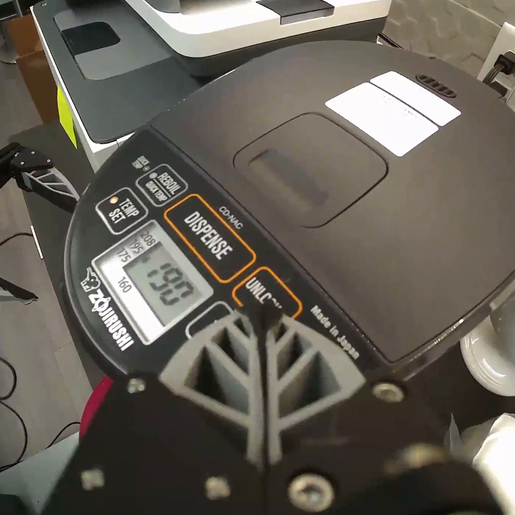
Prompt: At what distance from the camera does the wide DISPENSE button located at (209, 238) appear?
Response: 14.6 centimeters.

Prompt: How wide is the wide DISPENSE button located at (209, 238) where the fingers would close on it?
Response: 1.9 centimeters.

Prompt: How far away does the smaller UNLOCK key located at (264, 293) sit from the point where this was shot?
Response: 13.4 centimeters.

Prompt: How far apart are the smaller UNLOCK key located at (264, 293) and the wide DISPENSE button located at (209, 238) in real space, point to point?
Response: 3.3 centimeters.

